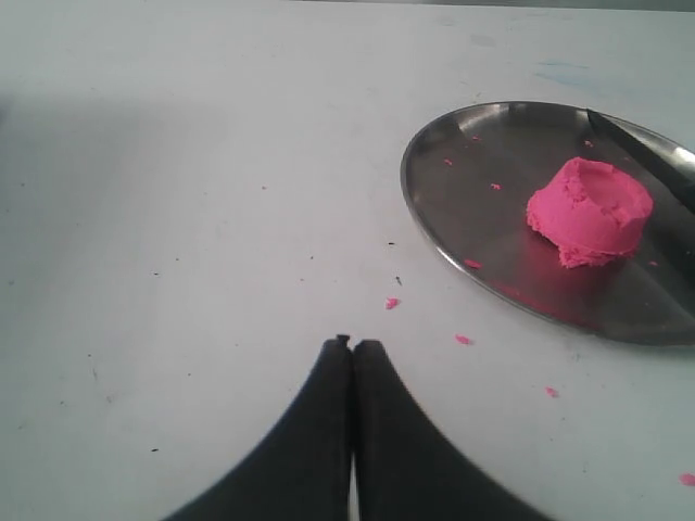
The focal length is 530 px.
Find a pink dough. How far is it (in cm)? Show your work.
Location: (592, 210)
Endpoints: (554, 176), (630, 255)
Span in pixels = √((630 − 554)² + (255 − 176)²) = 110 px
Real span ≈ 6.8 cm
Depth = focal length × real span / span in pixels = 530 × 6.8 / 110 = 32.8 cm
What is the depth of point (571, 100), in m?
0.527
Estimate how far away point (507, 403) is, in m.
0.263
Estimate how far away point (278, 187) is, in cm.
38.1
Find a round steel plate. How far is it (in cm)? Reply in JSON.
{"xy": [467, 185], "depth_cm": 40.0}
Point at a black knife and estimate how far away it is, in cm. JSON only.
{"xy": [652, 157], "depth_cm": 44.6}
